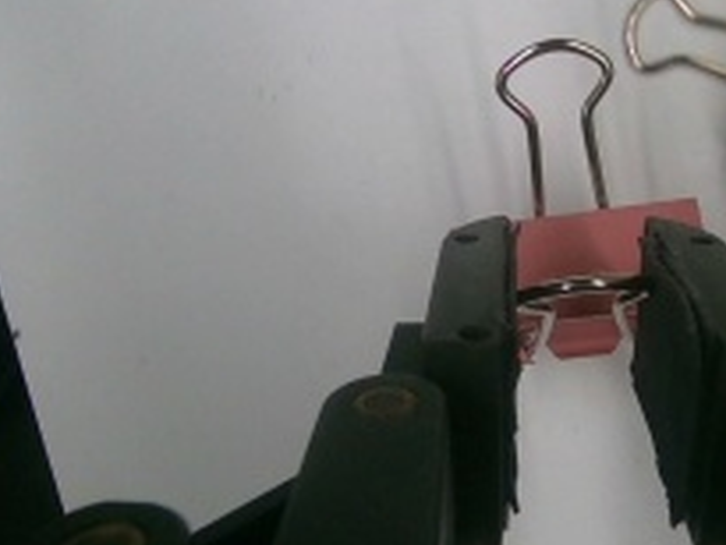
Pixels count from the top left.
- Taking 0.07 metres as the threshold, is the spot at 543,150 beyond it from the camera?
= Yes.
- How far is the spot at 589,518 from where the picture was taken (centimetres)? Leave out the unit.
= 16.4
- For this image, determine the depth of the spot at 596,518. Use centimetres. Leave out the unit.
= 16.4
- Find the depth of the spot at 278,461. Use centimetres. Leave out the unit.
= 18.1
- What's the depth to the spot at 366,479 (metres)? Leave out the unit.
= 0.065
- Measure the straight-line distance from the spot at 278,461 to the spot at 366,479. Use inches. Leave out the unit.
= 4.7
